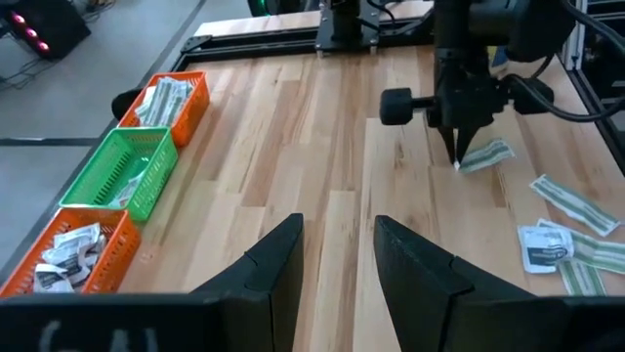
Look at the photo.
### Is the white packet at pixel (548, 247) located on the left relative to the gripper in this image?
No

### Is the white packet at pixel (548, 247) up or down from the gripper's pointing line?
To aim directly at the white packet at pixel (548, 247), the end effector must shift, in its own frame, down.

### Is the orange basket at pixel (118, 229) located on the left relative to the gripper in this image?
Yes

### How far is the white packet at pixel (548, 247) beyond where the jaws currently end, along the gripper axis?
Close to 198 mm.

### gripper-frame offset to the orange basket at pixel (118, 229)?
It's 256 mm to the left, 138 mm down and 250 mm forward in the gripper's frame.

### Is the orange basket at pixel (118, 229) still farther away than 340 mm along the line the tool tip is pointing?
No

